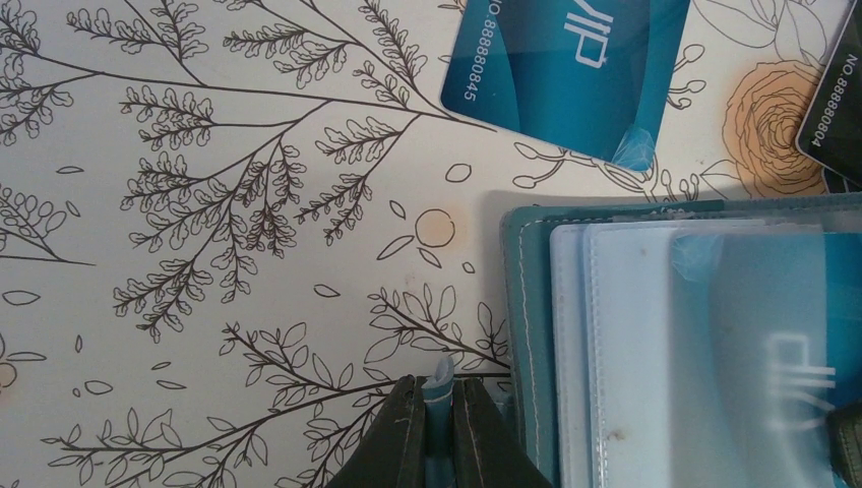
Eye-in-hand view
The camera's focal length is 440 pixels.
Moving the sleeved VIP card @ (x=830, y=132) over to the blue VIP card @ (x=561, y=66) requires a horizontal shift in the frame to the left.
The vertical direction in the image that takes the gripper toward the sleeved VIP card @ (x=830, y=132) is up.
